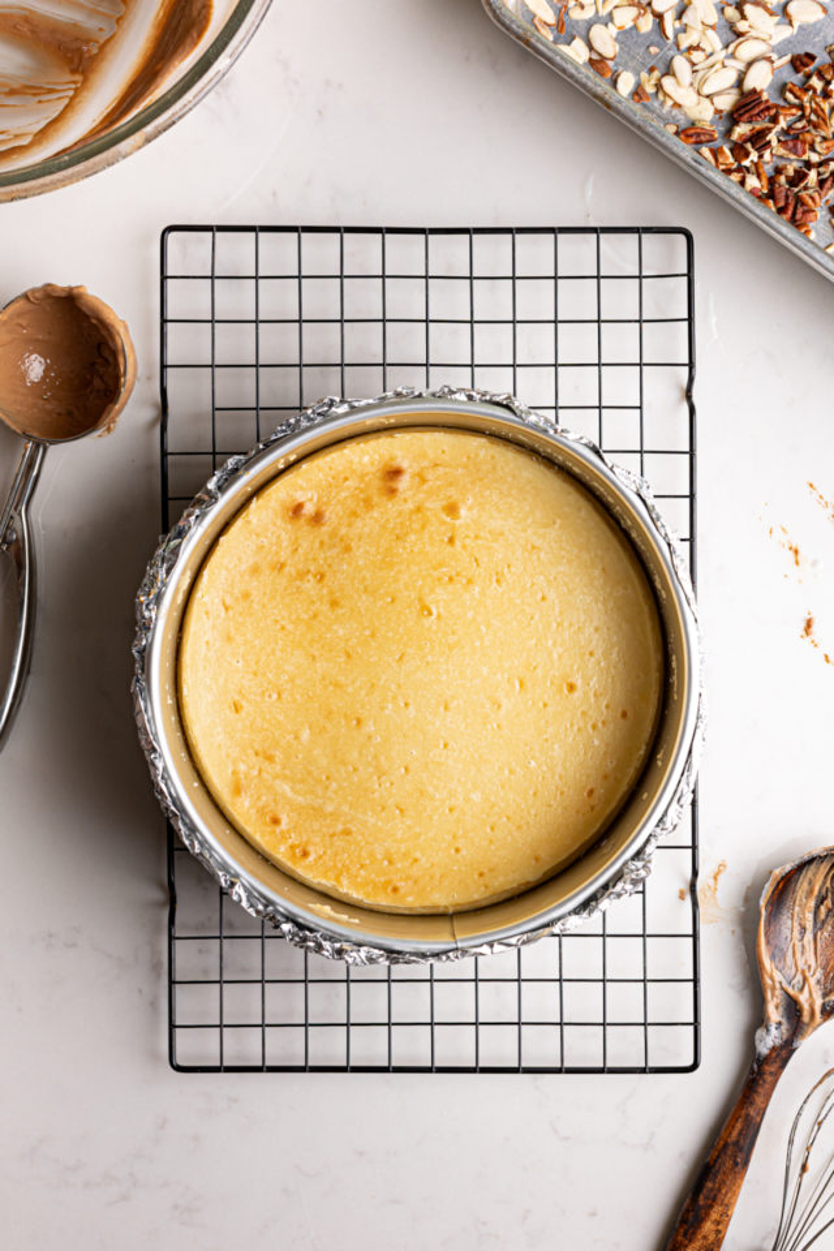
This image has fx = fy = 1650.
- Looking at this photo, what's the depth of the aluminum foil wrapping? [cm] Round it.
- 71 cm.
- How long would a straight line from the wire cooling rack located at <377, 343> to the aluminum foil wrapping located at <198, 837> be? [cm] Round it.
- 26 cm.
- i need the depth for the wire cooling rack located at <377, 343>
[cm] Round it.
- 81 cm.
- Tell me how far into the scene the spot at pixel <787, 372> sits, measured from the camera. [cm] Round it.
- 83 cm.
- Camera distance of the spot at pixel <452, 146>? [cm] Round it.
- 82 cm.
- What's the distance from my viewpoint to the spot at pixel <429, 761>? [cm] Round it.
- 72 cm.
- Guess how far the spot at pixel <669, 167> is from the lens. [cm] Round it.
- 82 cm.
